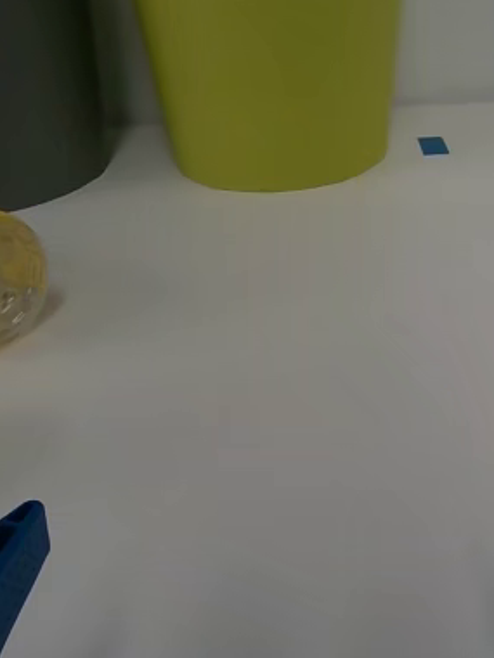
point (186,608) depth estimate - 0.201 meters
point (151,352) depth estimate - 0.310 meters
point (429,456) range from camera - 0.239 meters
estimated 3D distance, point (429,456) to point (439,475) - 0.010 meters
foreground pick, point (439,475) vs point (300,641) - point (300,641)
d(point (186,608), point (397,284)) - 0.194 meters
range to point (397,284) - 0.336 meters
